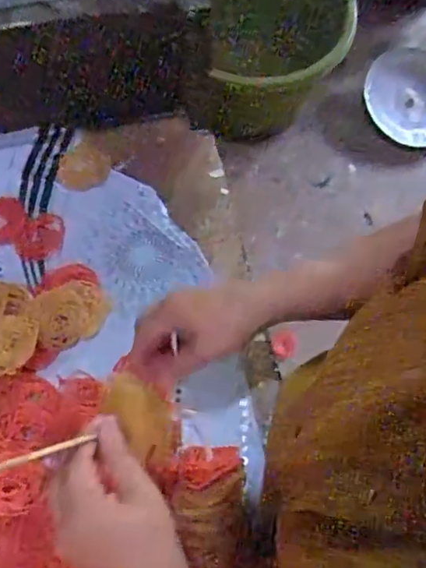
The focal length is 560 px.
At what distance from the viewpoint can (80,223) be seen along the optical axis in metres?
0.678

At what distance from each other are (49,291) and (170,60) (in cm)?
92.8

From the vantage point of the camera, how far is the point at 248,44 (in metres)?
1.359

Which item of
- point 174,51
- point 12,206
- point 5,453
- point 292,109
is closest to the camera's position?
point 5,453

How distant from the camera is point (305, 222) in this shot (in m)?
1.520

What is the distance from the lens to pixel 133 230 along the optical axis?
66.7cm

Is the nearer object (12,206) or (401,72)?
(12,206)

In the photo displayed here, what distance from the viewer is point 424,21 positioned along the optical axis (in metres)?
1.610

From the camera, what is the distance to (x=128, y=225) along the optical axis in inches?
26.41

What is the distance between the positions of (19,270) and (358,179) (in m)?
1.128

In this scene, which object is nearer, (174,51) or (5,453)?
(5,453)

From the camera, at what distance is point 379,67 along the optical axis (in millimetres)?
1602

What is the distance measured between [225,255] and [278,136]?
37.95 inches

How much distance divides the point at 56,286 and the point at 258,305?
0.266 metres

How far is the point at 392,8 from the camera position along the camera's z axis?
1.688 m

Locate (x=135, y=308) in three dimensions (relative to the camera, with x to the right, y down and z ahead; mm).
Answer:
(-88, 28, 631)

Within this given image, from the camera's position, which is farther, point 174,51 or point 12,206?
point 174,51

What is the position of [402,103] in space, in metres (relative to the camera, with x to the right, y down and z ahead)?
(0.535, -0.509, 1.591)

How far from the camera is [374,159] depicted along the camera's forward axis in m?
1.562

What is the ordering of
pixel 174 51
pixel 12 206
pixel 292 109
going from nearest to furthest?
pixel 12 206 < pixel 174 51 < pixel 292 109

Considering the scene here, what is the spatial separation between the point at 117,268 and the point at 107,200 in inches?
3.73

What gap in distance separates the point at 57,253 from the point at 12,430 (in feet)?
0.684

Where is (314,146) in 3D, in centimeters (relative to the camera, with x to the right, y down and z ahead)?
(27.7, -37.3, 153.6)
